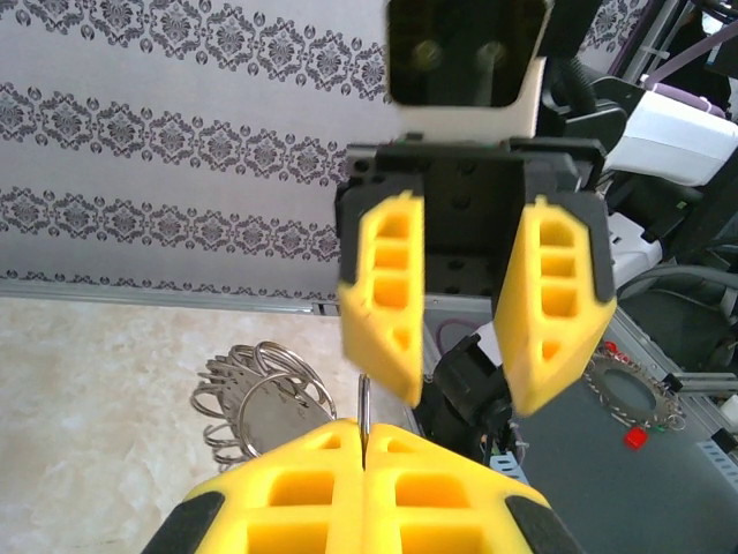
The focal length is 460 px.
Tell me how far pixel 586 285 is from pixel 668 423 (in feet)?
2.40

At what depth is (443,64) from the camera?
5.59 inches

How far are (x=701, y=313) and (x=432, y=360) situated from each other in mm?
872

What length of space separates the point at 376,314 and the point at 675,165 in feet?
1.12

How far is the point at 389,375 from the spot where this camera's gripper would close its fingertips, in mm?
41

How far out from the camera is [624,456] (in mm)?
626

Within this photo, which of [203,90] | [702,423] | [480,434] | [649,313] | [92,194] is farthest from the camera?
[649,313]

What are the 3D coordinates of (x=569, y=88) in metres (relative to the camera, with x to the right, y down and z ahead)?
(0.112, -0.103, 0.242)

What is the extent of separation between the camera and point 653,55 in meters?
0.63

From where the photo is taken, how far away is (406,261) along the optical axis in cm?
14.4

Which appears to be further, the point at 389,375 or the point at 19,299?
the point at 19,299

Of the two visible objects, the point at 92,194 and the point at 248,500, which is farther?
the point at 92,194

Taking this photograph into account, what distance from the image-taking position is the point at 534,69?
14.5cm

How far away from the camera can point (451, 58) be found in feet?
0.46

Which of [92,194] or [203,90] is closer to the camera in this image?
[203,90]

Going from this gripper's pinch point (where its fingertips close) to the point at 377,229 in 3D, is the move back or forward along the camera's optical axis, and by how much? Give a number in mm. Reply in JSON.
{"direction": "forward", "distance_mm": 56}

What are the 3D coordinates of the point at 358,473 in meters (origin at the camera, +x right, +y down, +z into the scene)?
(-0.001, 0.030, 0.070)

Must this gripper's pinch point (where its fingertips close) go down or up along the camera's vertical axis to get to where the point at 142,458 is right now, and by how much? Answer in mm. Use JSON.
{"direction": "down", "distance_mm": 145}

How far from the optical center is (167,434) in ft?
1.57

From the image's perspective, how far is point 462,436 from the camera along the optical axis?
51.6 cm

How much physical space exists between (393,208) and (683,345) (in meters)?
1.30

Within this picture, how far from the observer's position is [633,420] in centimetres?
68.3

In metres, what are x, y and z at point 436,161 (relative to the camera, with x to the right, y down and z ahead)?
(0.027, -0.043, 0.164)

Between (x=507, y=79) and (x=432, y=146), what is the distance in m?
0.04

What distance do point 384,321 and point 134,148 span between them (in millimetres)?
570

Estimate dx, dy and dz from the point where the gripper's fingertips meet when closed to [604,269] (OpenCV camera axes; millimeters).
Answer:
(73, -38, 43)

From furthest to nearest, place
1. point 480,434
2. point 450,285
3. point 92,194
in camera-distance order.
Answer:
1. point 92,194
2. point 480,434
3. point 450,285
